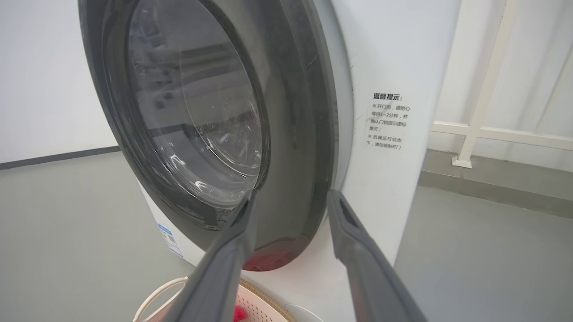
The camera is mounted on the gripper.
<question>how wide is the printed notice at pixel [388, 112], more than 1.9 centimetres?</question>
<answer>yep</answer>
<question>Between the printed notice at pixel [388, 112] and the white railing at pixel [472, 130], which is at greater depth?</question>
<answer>the white railing</answer>
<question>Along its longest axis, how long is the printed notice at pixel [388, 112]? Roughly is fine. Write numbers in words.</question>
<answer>five centimetres</answer>
